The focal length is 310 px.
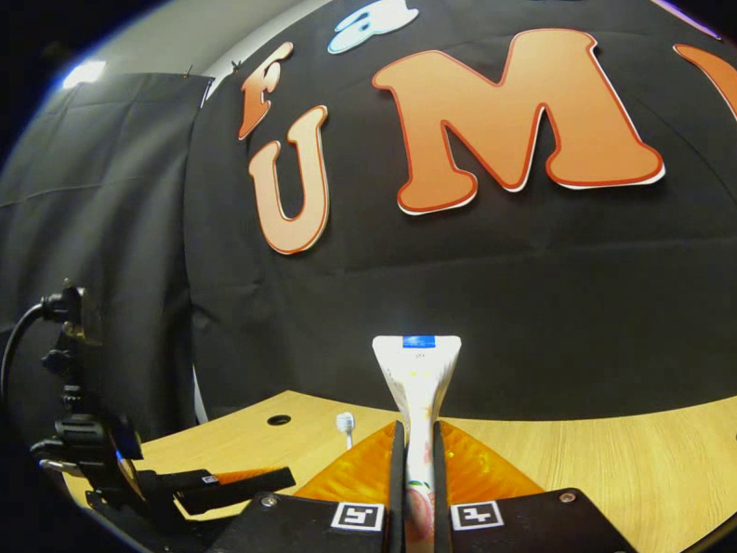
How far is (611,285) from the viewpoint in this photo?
25.8 centimetres

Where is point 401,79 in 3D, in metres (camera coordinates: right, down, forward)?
(0.035, -0.350, 0.365)

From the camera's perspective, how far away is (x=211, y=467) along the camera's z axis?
0.357 meters

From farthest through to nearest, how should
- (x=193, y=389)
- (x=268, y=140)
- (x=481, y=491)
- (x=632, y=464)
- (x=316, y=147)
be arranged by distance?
(x=193, y=389)
(x=268, y=140)
(x=316, y=147)
(x=632, y=464)
(x=481, y=491)

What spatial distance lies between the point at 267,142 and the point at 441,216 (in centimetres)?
49.7

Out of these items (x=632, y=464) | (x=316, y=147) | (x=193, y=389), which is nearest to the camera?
(x=632, y=464)

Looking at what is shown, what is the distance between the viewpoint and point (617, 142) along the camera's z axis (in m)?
0.209

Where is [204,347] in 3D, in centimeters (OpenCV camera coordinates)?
(-51.4, 23.1, 79.4)

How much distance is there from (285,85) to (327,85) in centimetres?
18.1

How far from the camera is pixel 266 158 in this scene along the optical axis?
0.618 m

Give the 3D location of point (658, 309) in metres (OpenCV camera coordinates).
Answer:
(0.334, 0.038, 0.219)

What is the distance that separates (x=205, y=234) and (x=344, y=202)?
52.1 centimetres

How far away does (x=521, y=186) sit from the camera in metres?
0.300

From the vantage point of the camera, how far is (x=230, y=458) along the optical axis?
0.394 m

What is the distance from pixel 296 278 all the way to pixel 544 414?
538 mm

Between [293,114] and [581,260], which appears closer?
[581,260]

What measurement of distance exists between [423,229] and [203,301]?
705 mm

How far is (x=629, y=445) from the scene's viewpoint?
0.203m

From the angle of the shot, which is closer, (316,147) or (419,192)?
(419,192)

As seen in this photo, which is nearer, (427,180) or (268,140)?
(427,180)

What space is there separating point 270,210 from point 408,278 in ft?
1.251

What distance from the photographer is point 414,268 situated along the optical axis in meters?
0.425

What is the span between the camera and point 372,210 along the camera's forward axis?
17.67 inches
